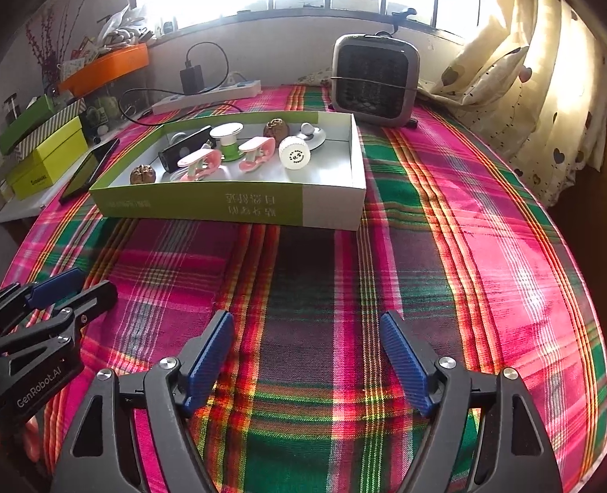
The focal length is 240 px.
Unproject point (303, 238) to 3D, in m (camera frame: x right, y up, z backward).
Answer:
(0.000, 0.005, -0.158)

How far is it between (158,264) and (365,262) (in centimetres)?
13.9

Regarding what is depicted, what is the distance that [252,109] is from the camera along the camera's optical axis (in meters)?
0.348

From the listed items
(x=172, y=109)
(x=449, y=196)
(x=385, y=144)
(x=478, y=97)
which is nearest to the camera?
(x=449, y=196)

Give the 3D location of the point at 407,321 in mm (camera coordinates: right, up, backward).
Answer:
(57, -41, -118)

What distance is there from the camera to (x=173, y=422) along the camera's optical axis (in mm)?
44

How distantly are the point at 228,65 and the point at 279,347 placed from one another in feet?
2.206

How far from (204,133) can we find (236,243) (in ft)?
0.508

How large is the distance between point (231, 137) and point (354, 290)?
0.182 m

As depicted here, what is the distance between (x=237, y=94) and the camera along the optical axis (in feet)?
1.333

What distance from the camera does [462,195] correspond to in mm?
195

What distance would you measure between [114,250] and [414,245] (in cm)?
23.3

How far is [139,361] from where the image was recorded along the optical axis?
10.0 cm

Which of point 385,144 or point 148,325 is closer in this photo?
point 148,325

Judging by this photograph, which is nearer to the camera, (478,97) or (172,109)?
(478,97)

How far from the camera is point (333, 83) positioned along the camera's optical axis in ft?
0.908

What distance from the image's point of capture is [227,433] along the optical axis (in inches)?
3.19

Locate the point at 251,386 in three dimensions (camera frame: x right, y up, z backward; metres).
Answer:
(-0.025, -0.065, -0.098)

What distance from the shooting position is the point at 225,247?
15.4cm

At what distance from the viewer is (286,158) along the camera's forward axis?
20.0cm

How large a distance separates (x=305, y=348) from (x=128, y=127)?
1.982 feet

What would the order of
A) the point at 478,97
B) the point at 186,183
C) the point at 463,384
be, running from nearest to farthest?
the point at 463,384
the point at 186,183
the point at 478,97
